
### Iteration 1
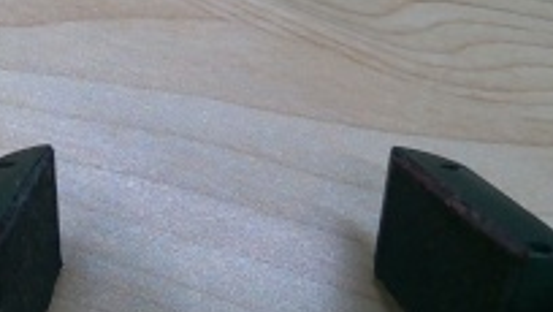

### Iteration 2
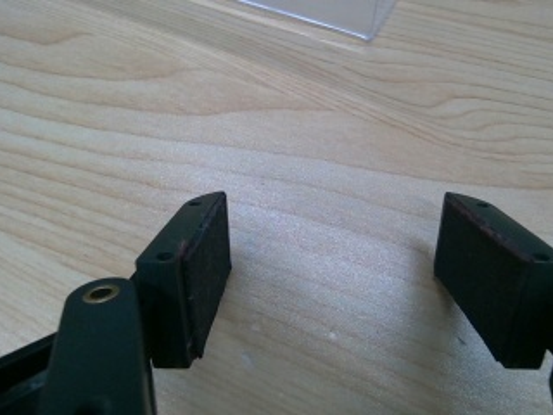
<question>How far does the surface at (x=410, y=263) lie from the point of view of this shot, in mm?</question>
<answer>105</answer>
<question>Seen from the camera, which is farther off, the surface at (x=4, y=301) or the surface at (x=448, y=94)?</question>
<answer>surface at (x=448, y=94)</answer>
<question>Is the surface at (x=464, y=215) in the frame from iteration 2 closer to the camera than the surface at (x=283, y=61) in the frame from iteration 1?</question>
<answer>Yes.</answer>
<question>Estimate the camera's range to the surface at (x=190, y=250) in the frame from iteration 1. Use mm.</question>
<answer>107</answer>
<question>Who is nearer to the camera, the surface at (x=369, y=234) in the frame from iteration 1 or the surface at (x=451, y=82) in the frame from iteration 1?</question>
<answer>surface at (x=369, y=234) in the frame from iteration 1</answer>
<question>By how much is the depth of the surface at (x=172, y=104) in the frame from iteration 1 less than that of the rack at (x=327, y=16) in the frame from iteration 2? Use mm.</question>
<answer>31</answer>
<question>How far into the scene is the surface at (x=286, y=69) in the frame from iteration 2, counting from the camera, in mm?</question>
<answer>146</answer>
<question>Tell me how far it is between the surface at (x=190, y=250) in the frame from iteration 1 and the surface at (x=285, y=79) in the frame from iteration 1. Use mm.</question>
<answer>45</answer>
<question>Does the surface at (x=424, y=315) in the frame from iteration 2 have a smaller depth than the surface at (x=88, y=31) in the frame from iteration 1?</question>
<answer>Yes.</answer>
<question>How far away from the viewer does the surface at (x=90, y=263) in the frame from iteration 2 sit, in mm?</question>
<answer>112</answer>
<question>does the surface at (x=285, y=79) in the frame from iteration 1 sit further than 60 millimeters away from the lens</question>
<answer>Yes.</answer>
